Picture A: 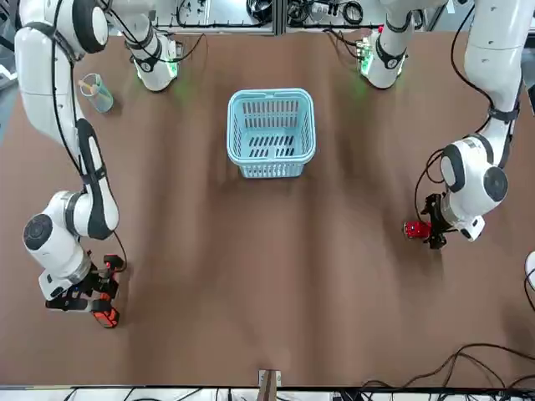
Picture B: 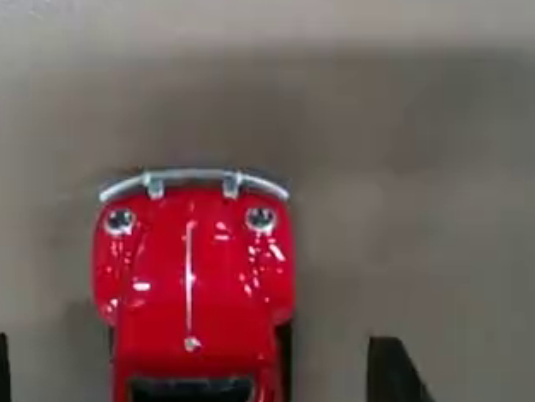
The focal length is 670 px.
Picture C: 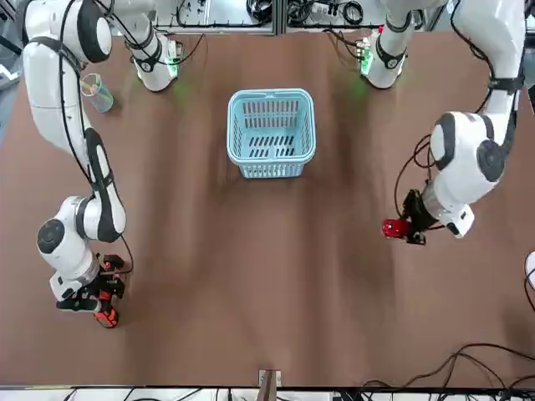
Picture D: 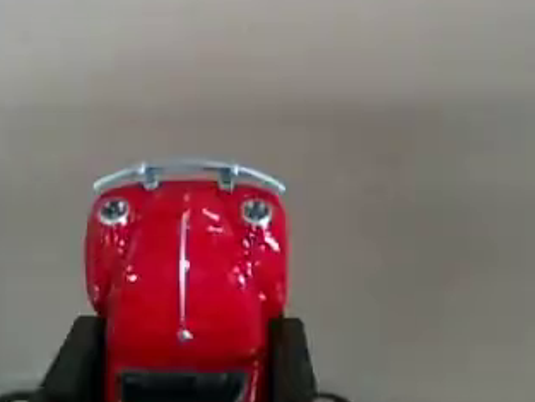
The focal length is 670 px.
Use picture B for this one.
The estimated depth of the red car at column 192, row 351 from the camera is 137 millimetres.
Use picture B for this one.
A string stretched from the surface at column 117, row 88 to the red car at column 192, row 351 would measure 62 millimetres.
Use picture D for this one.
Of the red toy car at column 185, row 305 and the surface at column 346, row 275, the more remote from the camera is the surface at column 346, row 275.
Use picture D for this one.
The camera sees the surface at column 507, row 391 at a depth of 368 millimetres.
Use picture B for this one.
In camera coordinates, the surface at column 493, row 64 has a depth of 153 millimetres.
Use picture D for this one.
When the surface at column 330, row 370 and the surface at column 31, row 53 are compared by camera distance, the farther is the surface at column 330, row 370.
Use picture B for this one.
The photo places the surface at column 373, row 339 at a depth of 141 millimetres.
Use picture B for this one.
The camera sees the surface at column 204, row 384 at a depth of 138 millimetres.
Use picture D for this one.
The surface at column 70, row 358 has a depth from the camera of 129 millimetres.
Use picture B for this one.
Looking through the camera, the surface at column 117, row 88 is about 153 millimetres away.
